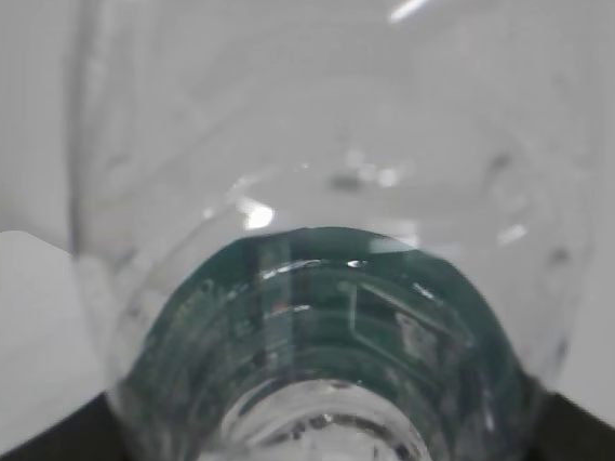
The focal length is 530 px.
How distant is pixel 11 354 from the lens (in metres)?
0.624

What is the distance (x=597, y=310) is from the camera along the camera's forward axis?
0.442 m

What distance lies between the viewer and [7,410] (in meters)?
0.551

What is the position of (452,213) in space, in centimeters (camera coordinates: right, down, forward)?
(13.1, -1.5, 47.7)

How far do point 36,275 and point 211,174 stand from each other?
1.191 ft

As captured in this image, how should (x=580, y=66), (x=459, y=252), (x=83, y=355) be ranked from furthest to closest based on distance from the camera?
(x=83, y=355), (x=459, y=252), (x=580, y=66)

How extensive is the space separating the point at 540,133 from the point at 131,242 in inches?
18.90

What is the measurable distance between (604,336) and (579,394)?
69mm

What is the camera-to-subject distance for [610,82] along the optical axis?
0.368 metres

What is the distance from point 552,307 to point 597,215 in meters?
0.093

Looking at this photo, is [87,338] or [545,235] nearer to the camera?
[545,235]

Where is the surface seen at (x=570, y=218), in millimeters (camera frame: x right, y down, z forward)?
(211, -10, 422)

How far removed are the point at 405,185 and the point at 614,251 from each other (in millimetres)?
180

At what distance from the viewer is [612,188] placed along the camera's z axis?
0.398 m

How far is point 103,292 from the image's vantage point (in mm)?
740

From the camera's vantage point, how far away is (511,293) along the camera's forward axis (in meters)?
0.474

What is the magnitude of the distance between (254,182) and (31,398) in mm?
322

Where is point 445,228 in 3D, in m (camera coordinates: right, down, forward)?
(0.127, -0.001, 0.485)

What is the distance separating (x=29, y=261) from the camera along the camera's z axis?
802 millimetres

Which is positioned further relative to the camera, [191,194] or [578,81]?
[191,194]

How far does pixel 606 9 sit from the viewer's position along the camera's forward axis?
352 mm

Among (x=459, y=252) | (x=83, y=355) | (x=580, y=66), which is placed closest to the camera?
(x=580, y=66)

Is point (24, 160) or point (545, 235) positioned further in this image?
point (24, 160)
